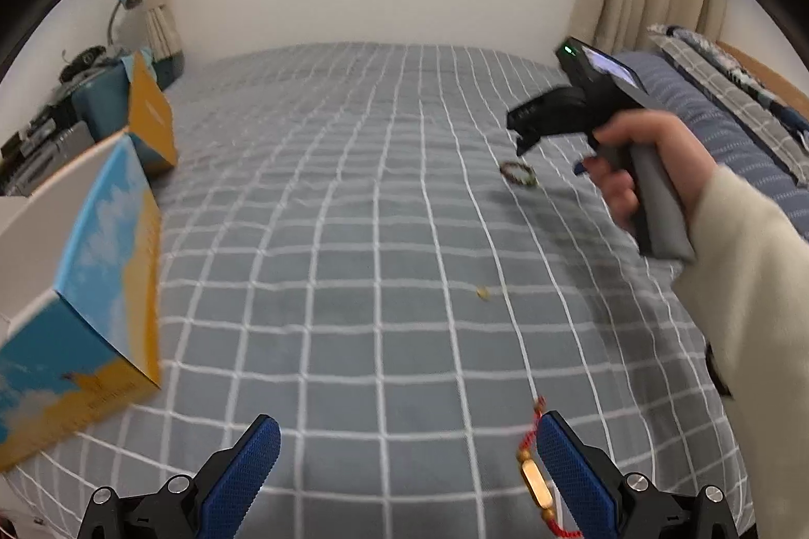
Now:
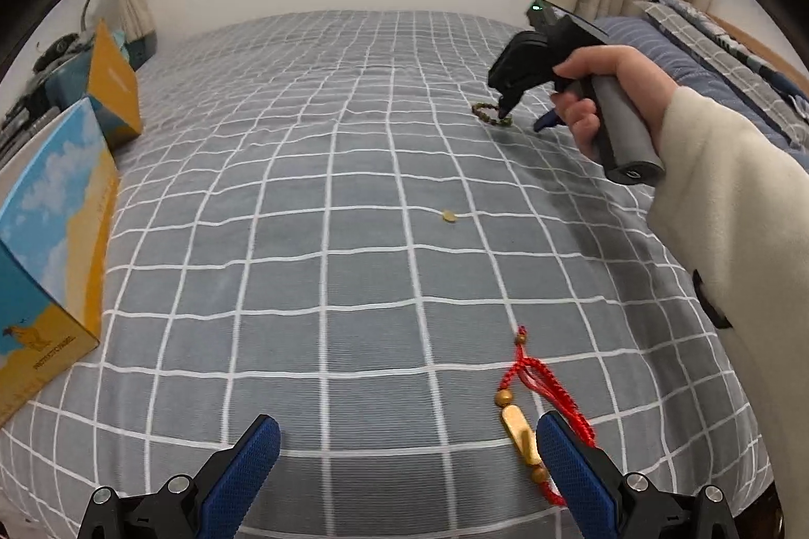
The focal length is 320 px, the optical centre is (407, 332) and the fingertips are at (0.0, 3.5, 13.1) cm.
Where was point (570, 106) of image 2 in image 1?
[606, 177]
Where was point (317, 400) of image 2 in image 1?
[378, 457]
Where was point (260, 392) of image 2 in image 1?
[326, 449]
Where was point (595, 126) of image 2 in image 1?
[633, 205]
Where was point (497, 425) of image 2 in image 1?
[518, 476]
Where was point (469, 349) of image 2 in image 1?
[498, 416]
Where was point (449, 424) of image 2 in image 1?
[482, 476]
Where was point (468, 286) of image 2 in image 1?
[499, 359]
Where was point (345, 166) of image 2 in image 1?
[390, 237]
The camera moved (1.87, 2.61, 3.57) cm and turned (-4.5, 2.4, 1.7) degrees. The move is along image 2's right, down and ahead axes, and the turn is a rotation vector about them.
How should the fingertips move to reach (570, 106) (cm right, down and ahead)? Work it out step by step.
Match in image 1: (606, 177)
Lens distortion: too large to triangulate
Estimated depth ≈ 16.5 cm
Right of the camera ≈ 11.7 cm
Down from the camera ≈ -16.3 cm
Offset = (right, down, depth) − fingertips = (11.7, -16.3, 16.5) − (0.0, 3.5, 13.1) = (11.7, -19.8, 3.4) cm
Between the fingers? no
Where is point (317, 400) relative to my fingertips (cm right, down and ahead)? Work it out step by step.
Match in image 1: (378, 457)
Lens distortion: small
With the camera's turn undone = (378, 457) rotated by (4.5, -2.4, -1.7) degrees = (369, 430)
Disparity in x = 369 − 317 = 52 px
Pixels from centre = 369 − 407 = -38 px
Depth = (focal length × move right − pixels from centre × move ahead) ÷ disparity = (320 × 1.87 − (-38) × 3.57) ÷ 52 = (598.4 − (-135.66)) ÷ 52 = 734.06 ÷ 52 = 14.1 cm
Right of the camera ≈ -4.1 cm
Down from the camera ≈ 3.2 cm
Offset = (right, down, depth) − fingertips = (-4.1, 3.2, 14.1) − (0.0, 3.5, 13.1) = (-4.1, -0.3, 1.0) cm
Between the fingers? maybe
